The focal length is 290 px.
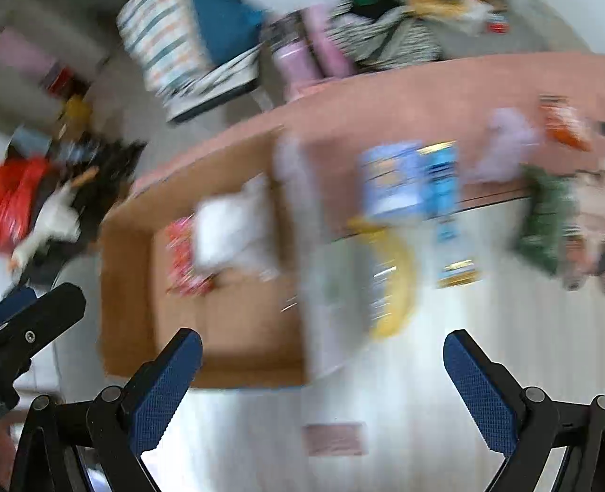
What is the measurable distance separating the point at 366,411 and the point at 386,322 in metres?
0.116

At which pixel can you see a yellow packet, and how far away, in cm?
(392, 286), 29.4 cm

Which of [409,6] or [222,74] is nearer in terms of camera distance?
[409,6]

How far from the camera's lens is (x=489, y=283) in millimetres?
278

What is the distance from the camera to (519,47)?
565mm

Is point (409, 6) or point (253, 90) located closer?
point (409, 6)

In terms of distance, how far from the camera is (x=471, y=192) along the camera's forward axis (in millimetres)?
305

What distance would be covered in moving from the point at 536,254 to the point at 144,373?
0.363m

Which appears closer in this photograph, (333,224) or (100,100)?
(333,224)

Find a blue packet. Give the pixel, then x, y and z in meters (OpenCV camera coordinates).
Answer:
[392,184], at (0.101, -0.070, 0.313)

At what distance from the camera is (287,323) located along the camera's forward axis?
1.163 ft

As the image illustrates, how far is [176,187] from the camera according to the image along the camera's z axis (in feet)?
1.226

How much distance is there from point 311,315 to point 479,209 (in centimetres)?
23.5

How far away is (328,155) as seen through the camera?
38.7cm

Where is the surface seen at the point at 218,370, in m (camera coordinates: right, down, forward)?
(-0.118, 0.169, 0.363)

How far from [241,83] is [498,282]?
1.017 m

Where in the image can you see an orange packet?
(565, 120)

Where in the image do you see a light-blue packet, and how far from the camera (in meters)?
(444, 205), 0.301 meters

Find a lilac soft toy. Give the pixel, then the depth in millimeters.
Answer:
(503, 149), 263 millimeters

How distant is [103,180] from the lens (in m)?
1.541

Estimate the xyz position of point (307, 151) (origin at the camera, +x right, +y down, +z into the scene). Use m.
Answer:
(0.006, -0.135, 0.402)

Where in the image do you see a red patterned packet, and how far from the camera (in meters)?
(180,257), 0.398 meters

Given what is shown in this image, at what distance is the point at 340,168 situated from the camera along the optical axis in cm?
37.6
